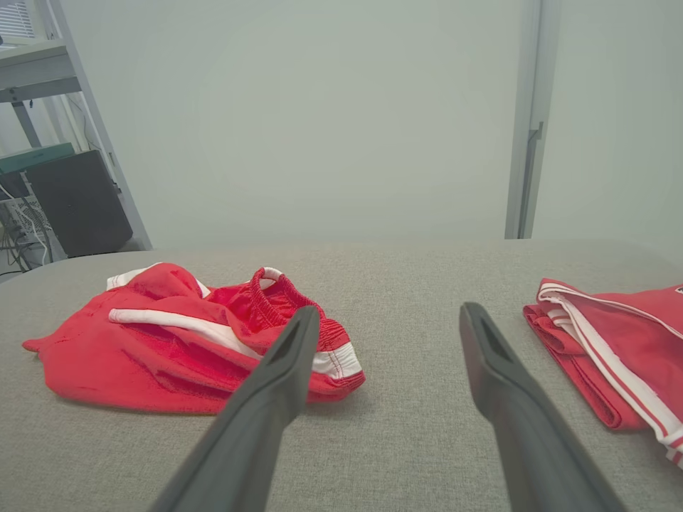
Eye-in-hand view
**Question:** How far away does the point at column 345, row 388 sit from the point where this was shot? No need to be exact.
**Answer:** 23 cm

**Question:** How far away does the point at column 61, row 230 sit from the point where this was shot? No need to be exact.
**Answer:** 156 cm

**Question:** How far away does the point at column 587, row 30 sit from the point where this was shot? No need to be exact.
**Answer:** 62 cm

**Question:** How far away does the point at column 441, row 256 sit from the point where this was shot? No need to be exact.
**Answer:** 48 cm

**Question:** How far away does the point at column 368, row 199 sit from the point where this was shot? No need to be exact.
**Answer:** 86 cm

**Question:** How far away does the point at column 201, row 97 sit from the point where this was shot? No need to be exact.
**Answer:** 85 cm

